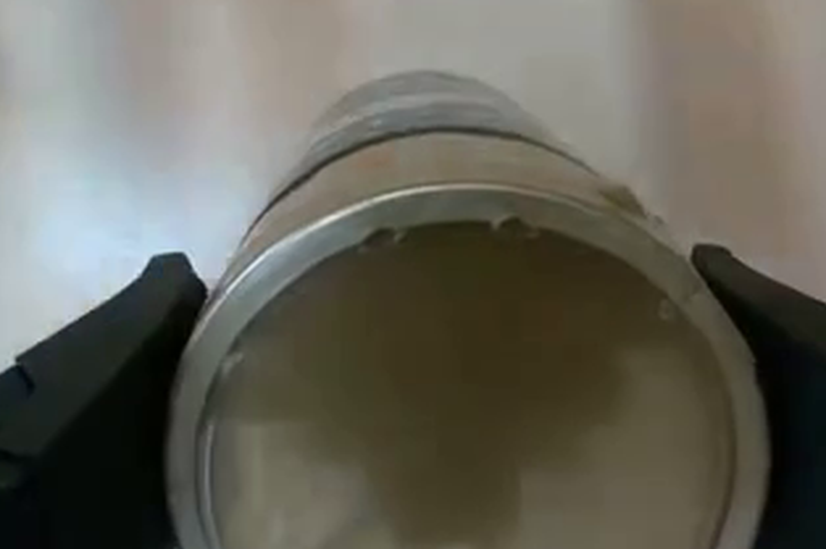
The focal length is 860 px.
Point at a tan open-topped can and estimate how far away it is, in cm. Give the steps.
Location: (472, 421)
Edge pixels: (190, 344), (743, 344)
Span in pixels = 743 - 190 = 553 px
Actual span ≈ 5.2 cm
Depth = focal length * actual span / span in pixels = 860 * 5.2 / 553 = 8.1 cm
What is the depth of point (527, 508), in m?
0.084
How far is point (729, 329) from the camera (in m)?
0.080
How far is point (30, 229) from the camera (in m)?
0.256
